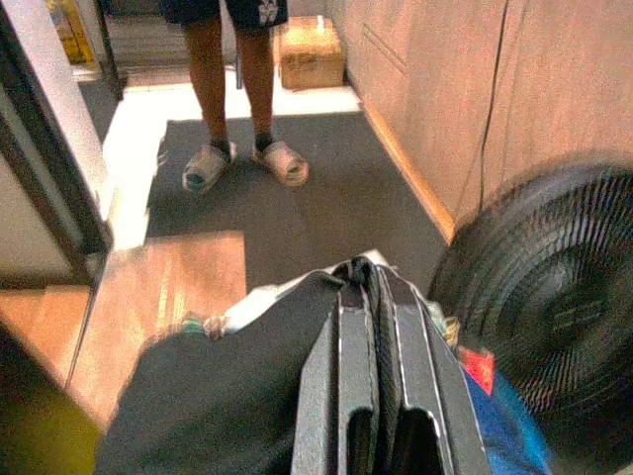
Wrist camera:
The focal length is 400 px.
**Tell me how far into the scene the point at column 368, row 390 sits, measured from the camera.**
roughly 65 mm

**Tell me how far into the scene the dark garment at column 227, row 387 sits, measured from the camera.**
roughly 104 mm

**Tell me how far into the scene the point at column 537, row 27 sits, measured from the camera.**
roughly 726 mm

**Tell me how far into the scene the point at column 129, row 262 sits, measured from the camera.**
roughly 1055 mm

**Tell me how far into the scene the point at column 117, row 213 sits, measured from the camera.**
roughly 1178 mm

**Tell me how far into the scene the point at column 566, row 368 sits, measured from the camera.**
roughly 482 mm

